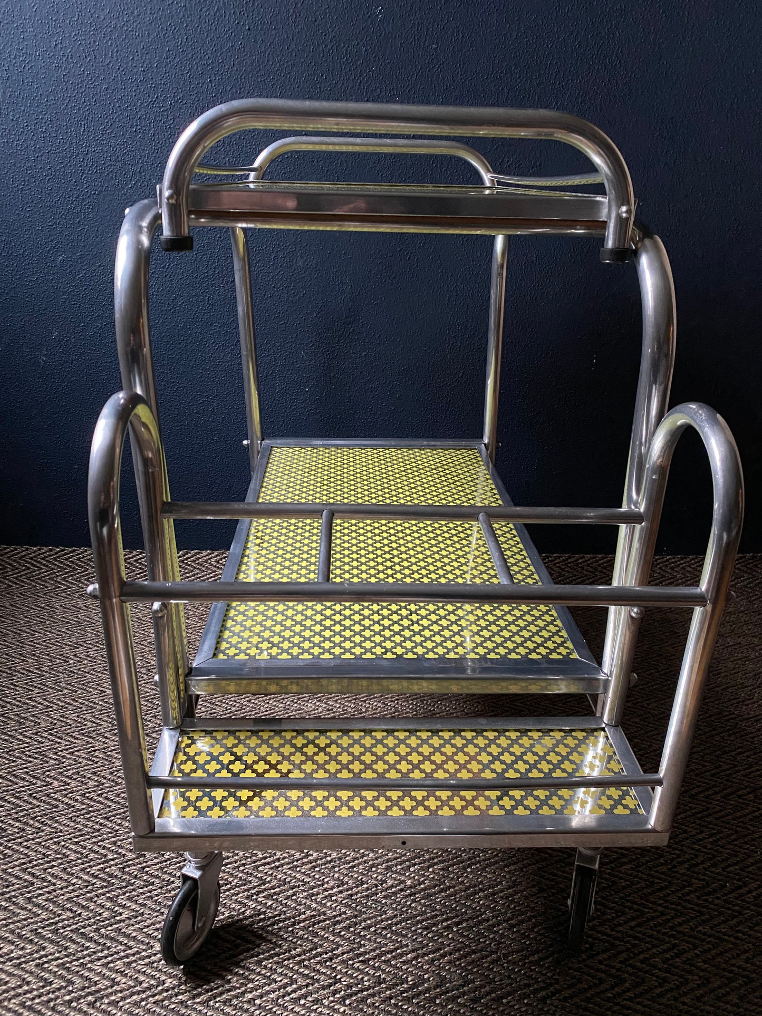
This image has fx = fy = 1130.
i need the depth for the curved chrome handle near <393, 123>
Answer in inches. 32.4 inches
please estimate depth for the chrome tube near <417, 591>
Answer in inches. 30.4 inches
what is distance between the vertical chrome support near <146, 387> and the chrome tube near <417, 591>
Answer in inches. 11.3 inches
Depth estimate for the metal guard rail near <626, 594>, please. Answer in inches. 30.7 inches
